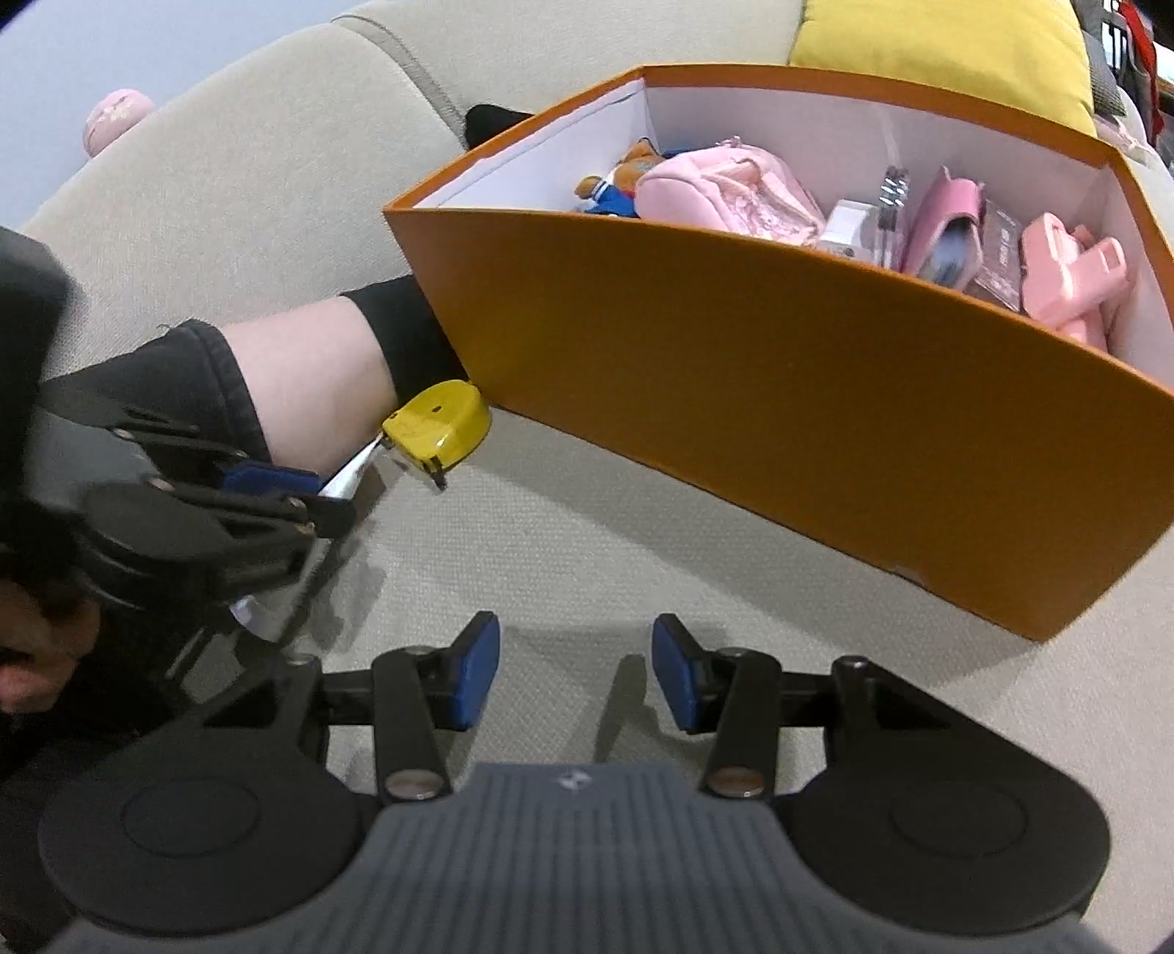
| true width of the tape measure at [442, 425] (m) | 0.052 |
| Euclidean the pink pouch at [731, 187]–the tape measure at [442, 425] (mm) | 192 |
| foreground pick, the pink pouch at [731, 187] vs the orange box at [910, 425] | orange box |
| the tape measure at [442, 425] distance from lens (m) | 0.271 |
